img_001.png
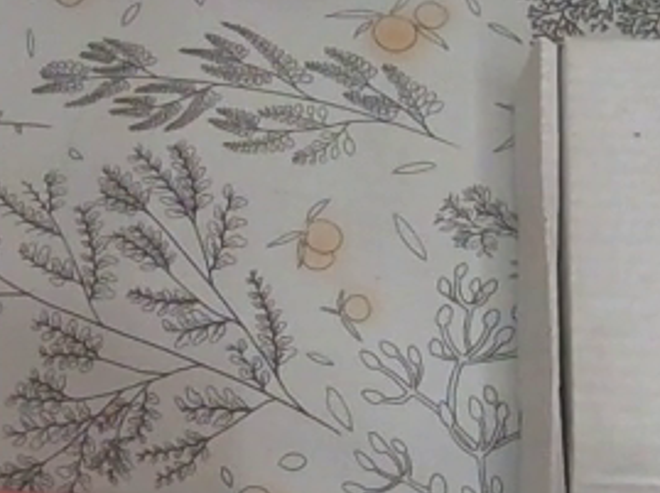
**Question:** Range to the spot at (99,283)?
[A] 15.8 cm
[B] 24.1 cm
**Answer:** [B] 24.1 cm

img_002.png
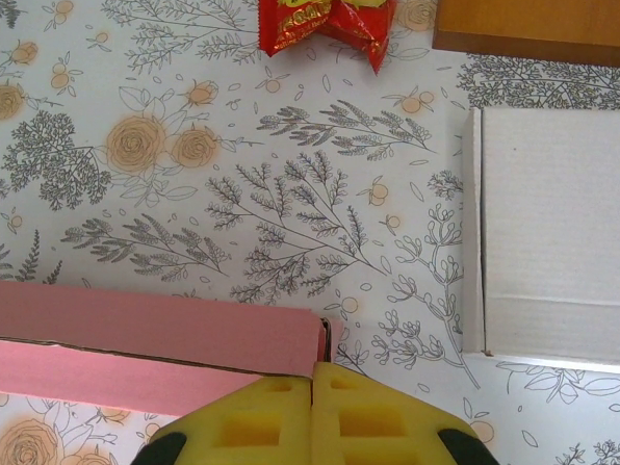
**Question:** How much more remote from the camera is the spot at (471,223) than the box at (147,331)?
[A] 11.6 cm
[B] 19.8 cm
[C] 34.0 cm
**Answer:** [A] 11.6 cm

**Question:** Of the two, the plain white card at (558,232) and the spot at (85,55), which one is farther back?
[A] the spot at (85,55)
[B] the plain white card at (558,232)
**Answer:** [A] the spot at (85,55)

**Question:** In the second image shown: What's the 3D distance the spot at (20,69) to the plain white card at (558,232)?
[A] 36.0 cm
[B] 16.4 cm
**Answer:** [A] 36.0 cm

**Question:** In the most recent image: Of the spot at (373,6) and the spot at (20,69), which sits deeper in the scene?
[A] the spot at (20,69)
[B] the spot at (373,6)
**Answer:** [A] the spot at (20,69)

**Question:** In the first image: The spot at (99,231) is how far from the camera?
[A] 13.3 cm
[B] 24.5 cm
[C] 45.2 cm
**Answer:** [B] 24.5 cm

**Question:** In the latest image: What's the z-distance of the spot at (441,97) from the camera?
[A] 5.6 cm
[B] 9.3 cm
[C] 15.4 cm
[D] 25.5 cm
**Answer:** [D] 25.5 cm

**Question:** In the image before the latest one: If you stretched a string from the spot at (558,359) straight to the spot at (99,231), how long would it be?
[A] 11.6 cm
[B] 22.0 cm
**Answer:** [A] 11.6 cm

